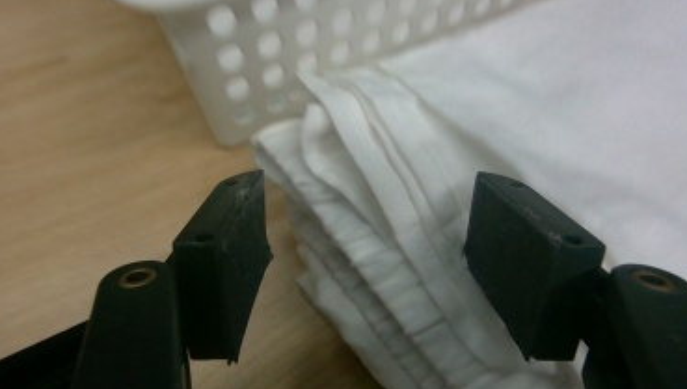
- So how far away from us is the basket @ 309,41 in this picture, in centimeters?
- Approximately 15.3 cm.
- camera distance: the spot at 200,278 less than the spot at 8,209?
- Yes.
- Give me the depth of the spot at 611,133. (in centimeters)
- Approximately 16.8 cm.
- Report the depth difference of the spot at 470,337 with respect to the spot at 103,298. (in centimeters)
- Approximately 3.6 cm.
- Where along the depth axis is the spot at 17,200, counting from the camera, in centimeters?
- Approximately 17.0 cm.
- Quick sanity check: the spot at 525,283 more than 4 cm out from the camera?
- Yes.
